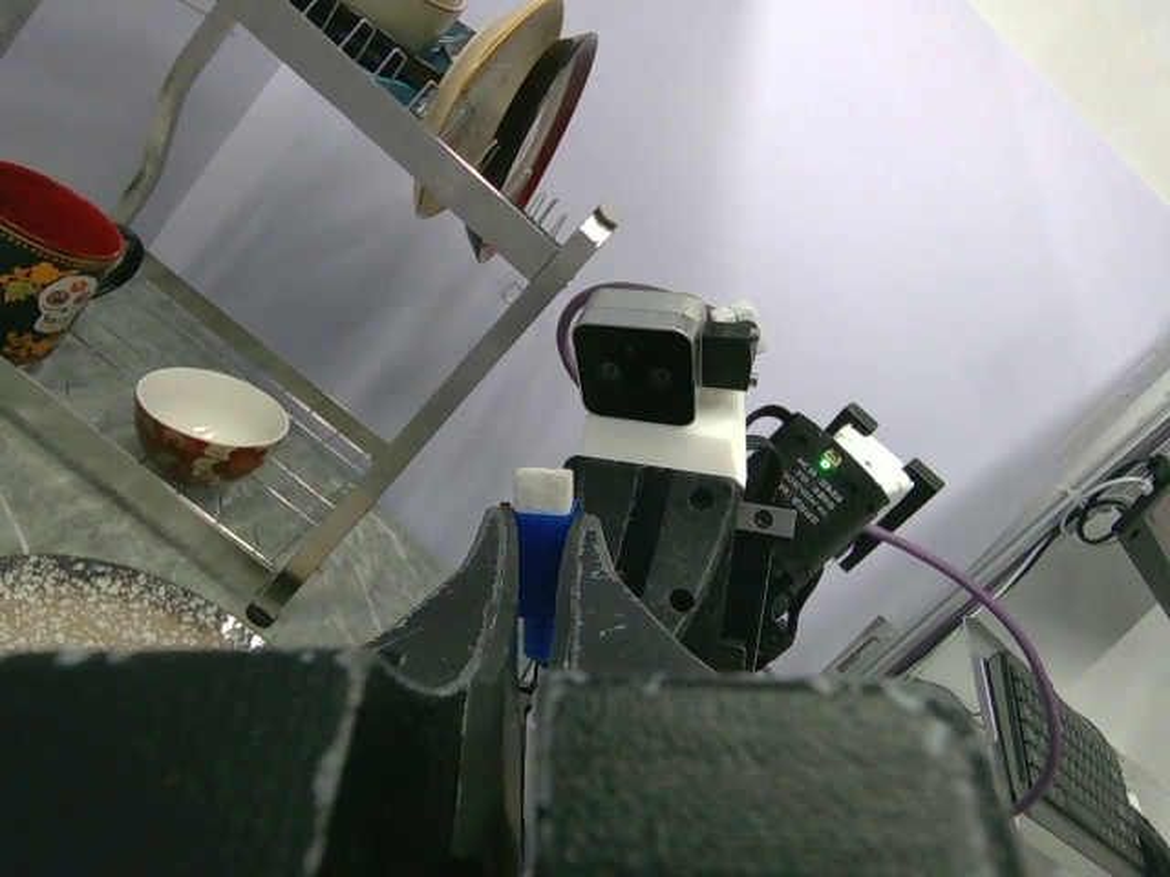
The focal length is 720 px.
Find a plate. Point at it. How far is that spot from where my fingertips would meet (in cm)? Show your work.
Where the fingertips would meet: pixel (554, 528), depth ≈ 14.9 cm
Plate: pixel (481, 83), depth ≈ 50.1 cm
Ahead = object depth − fingertip depth = 50.1 − 14.9 = 35.2 cm
Right of the fingertips ≈ -6.5 cm
Down from the fingertips ≈ -27.1 cm
Straight-line distance = √(ahead² + right² + down²) = √(35.2² + (-6.5)² + (-27.1)²) = 44.9 cm
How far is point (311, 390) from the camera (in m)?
0.801
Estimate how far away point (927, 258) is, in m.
0.809
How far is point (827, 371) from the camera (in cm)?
83.0
